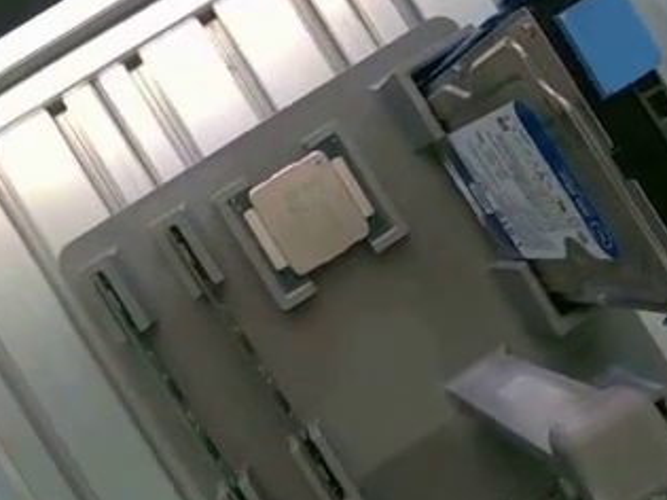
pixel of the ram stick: (181, 397)
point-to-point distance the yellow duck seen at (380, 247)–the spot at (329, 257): not in this picture
